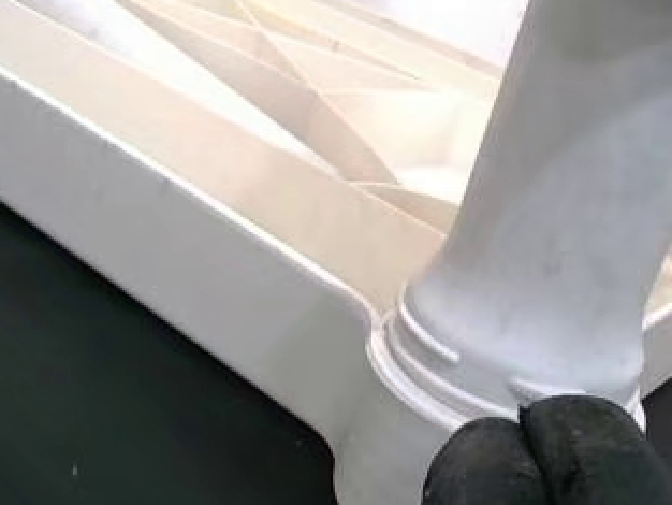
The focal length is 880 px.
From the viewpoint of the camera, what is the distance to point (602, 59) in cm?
11.6

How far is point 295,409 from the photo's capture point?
0.177m

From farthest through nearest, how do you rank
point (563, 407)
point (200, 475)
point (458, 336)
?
point (200, 475) → point (458, 336) → point (563, 407)

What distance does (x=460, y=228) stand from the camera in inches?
5.46

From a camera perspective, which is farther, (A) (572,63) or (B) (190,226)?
(B) (190,226)

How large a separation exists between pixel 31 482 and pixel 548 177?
0.348 feet

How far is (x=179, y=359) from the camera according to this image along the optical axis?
0.199 metres

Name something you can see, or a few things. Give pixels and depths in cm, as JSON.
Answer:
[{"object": "socket", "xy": [488, 379], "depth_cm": 12.7}]

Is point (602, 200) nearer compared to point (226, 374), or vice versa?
point (602, 200)

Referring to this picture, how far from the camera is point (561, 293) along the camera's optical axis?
12.6 centimetres

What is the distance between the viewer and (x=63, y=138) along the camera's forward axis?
21.1 centimetres

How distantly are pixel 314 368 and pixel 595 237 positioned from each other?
6.4cm

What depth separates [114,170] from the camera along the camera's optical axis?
0.201m

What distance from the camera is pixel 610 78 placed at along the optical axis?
0.377 ft

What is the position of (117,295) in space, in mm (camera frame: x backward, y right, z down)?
(-217, -51, 11)

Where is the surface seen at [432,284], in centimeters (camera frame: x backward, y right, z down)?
(-13.8, 1.5, 0.5)

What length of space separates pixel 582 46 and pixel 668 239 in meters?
0.033

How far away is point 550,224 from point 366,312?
0.041 metres
